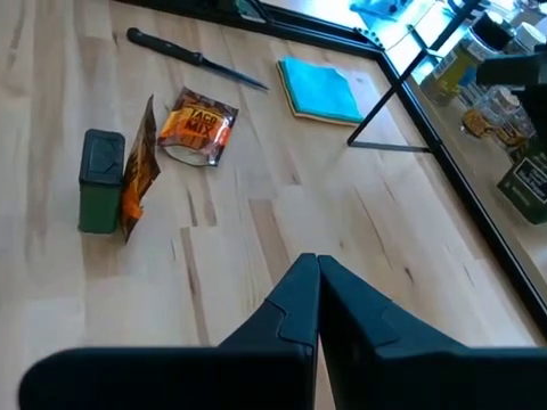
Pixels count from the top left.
closest between the tabletop at column 25, row 171 and the pepper tin at column 100, row 180: pepper tin
closer to camera (the surface at column 544, row 80 vs the surface at column 300, row 66): surface at column 544, row 80
the surface at column 8, row 304 distance to camera (cm): 29.2
the surface at column 210, row 328/the surface at column 356, row 116 farther from lens: surface at column 356, row 116
depth reading for the surface at column 238, row 161 (cm): 47.6
3D dist the pepper tin at column 100, row 180 to the tabletop at column 25, row 171 (cm): 12.4
distance from the surface at column 300, row 66 to the surface at column 356, row 116 (cm): 13.0
the surface at column 449, row 100 camera range (cm): 45.5
